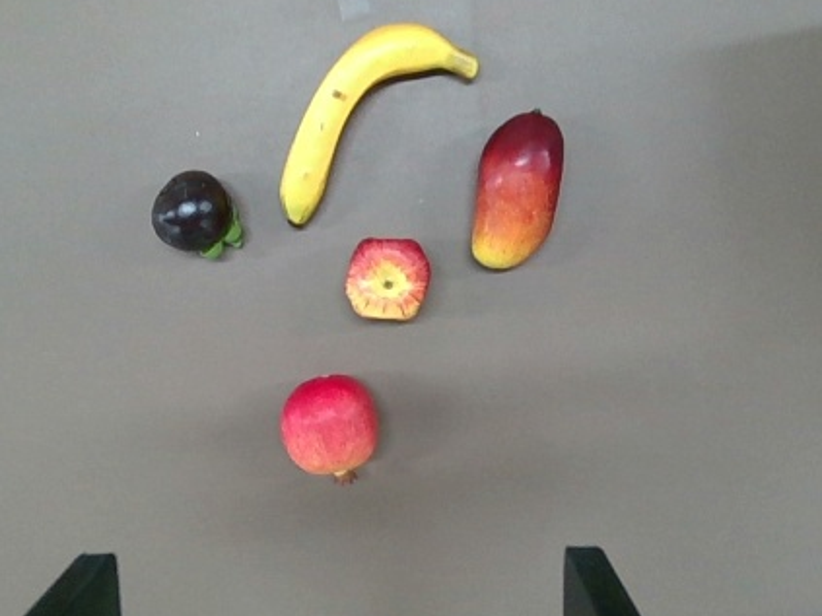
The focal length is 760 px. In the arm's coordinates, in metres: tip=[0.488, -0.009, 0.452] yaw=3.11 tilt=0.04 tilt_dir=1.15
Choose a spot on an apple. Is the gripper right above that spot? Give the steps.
Apple: at (389, 282)
Spot straight below the gripper: (390, 297)
Error right in the image ≈ 0.000 m
Error up in the image ≈ 0.011 m
Image right, in the arm's axes = (cos(yaw), sin(yaw)) = (cos(3.11), sin(3.11)) = (-1.000, 0.032)
Image up, in the arm's axes = (-sin(yaw), cos(yaw)) = (-0.032, -1.000)
Move = error right × image right + error up × image up = 0.000 × (-1.000, 0.032) + 0.011 × (-0.032, -1.000) = (0.000, -0.011) m
Target = tip + move = (0.488, -0.009) + (0.000, -0.011) = (0.488, -0.020) m
Length of the move = √(0.000² + (-0.011)²) = 0.011 m
Lined up (within 0.02 m)? 0.011 < 0.02, so yes
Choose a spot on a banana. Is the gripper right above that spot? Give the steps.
Banana: at (333, 109)
Spot straight below the gripper: (390, 297)
Error right in the image ≈ -0.040 m
Error up in the image ≈ 0.141 m
Image right, in the arm's axes = (cos(yaw), sin(yaw)) = (cos(3.11), sin(3.11)) = (-1.000, 0.032)
Image up, in the arm's axes = (-sin(yaw), cos(yaw)) = (-0.032, -1.000)
Move = error right × image right + error up × image up = -0.040 × (-1.000, 0.032) + 0.141 × (-0.032, -1.000) = (0.035, -0.142) m
Target = tip + move = (0.488, -0.009) + (0.035, -0.142) = (0.523, -0.151) m
Length of the move = √(0.035² + (-0.142)²) = 0.146 m
Lined up (within 0.02 m)? 0.146 ≥ 0.02, so no
